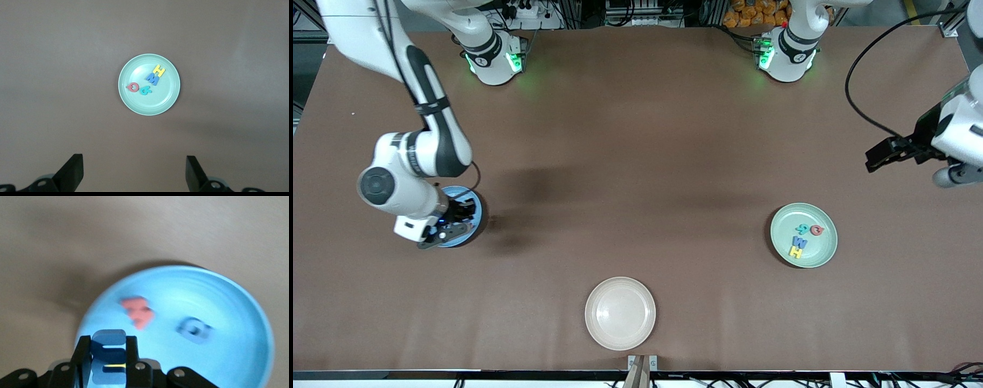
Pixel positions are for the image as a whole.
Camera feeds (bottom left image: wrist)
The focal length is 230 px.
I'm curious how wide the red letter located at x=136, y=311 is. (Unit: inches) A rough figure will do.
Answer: Approx. 1 inch
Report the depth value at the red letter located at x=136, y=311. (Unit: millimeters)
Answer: Approx. 235 millimeters
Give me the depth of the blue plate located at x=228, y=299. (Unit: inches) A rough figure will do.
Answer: Approx. 9 inches
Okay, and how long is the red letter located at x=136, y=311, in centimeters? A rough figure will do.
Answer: Approx. 3 centimeters
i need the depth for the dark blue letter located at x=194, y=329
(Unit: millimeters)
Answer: Approx. 243 millimeters
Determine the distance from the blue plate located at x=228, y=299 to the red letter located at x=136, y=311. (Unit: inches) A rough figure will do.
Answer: Approx. 4 inches
